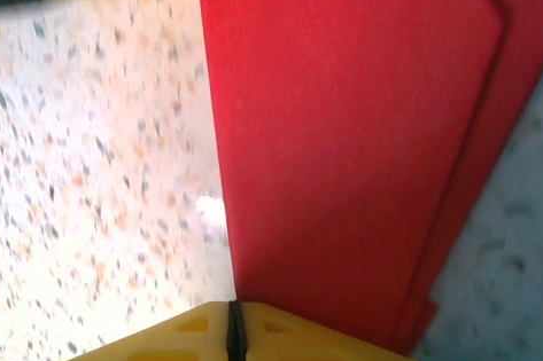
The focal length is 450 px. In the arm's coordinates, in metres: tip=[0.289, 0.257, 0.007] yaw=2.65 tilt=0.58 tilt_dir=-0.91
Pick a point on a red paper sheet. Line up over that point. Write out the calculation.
Red paper sheet: pixel (351, 31)
Going straight down, the gripper lands at: (241, 321)
Offset right in the image ≈ 0.021 m
Offset up in the image ≈ 0.059 m
Image right, in the arm's axes = (cos(yaw), sin(yaw)) = (cos(2.65), sin(2.65)) = (-0.882, 0.472)
Image up, in the arm's axes = (-sin(yaw), cos(yaw)) = (-0.472, -0.882)
Move = offset right × image right + offset up × image up = 0.021 × (-0.882, 0.472) + 0.059 × (-0.472, -0.882) = (-0.046, -0.042) m
New position = tip + move = (0.289, 0.257) + (-0.046, -0.042) = (0.243, 0.215) m
Length of the move = √((-0.046)² + (-0.042)²) = 0.062 m
Lined up before moving (within 0.02 m)? 0.062 ≥ 0.02, so no
